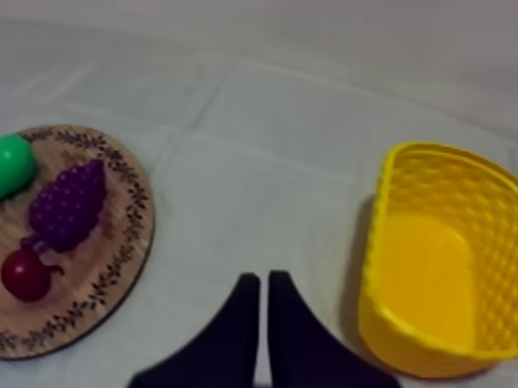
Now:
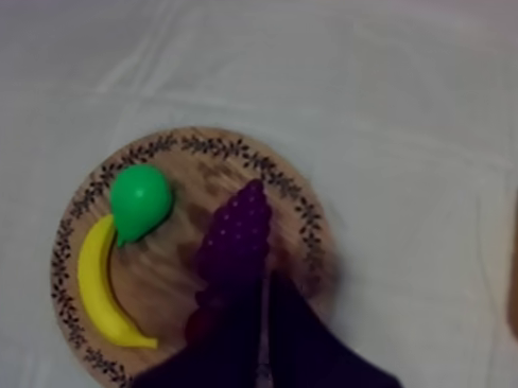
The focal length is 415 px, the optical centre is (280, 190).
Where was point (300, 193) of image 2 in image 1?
[136, 179]
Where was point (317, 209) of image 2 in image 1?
[147, 192]
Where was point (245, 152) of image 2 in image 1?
[101, 145]
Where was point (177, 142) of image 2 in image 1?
[53, 134]
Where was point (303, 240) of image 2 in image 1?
[127, 215]
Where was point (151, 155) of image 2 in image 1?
[30, 141]
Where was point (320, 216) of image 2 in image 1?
[147, 198]
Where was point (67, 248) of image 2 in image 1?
out of view
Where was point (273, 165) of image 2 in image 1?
[120, 157]
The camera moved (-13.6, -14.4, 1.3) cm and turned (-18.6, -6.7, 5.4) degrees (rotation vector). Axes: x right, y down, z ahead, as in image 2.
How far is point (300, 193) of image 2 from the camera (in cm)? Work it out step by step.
Match in image 1: (136, 179)
Lens distortion: too large to triangulate
Estimated depth ~ 41.7 cm
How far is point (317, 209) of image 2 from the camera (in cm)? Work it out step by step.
Match in image 1: (147, 192)
Lens distortion: too large to triangulate
Estimated depth ~ 41.0 cm
